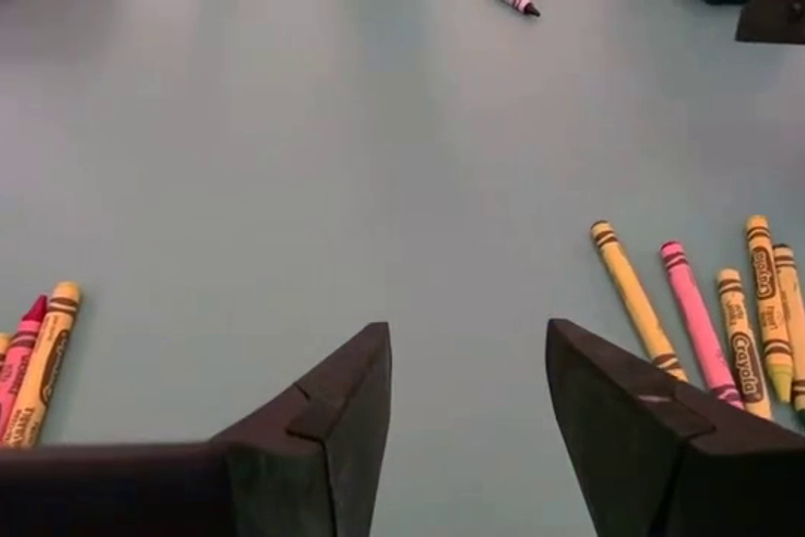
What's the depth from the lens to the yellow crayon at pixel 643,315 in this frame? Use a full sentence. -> The range from the camera to the yellow crayon at pixel 643,315 is 19.2 cm.
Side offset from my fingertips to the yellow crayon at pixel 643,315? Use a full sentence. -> Relative to the jaws, the side-to-side position of the yellow crayon at pixel 643,315 is 7.8 cm right.
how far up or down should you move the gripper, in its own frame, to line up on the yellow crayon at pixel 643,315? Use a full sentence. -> The up/down move of the end effector in its own frame that lines it up with the yellow crayon at pixel 643,315 is 3.0 cm down.
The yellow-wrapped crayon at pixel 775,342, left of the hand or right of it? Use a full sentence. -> In the photo, the yellow-wrapped crayon at pixel 775,342 is found to the right of the gripper.
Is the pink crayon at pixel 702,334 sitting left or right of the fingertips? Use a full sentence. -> The pink crayon at pixel 702,334 lies to the gripper's right.
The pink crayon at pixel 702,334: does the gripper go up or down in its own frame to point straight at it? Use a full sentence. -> In the gripper's own frame, pointing straight at the pink crayon at pixel 702,334 requires the gripper to move down.
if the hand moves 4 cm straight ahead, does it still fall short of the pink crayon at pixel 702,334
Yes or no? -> yes
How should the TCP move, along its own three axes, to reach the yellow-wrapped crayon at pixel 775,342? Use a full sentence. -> Measured from the fingertips in gripper coordinates, the yellow-wrapped crayon at pixel 775,342 lies 12.8 cm right, 3.8 cm down and 6.9 cm forward.
